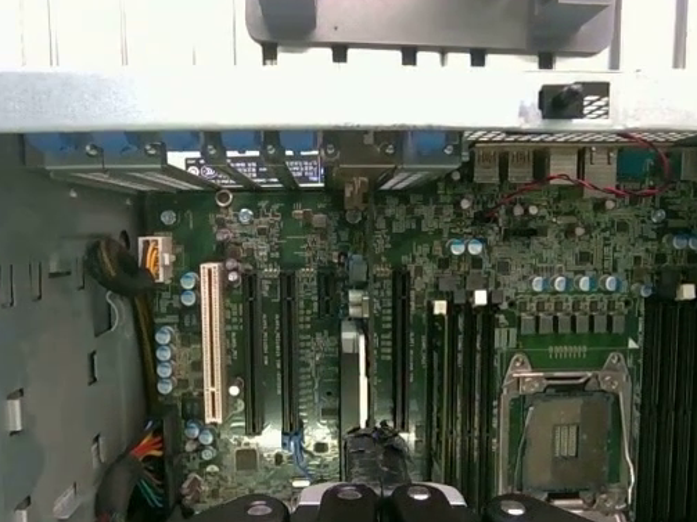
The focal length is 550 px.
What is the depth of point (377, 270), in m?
0.30
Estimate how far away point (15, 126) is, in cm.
14.4
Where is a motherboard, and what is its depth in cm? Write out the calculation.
Pixel: (456, 316)
Edges: (157, 328), (647, 328)
Size in the image = 647 - 157 = 490 px
True size ≈ 27.4 cm
Depth = focal length * true size / size in the image = 550 * 27.4 / 490 = 30.8 cm
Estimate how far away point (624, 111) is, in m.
0.15
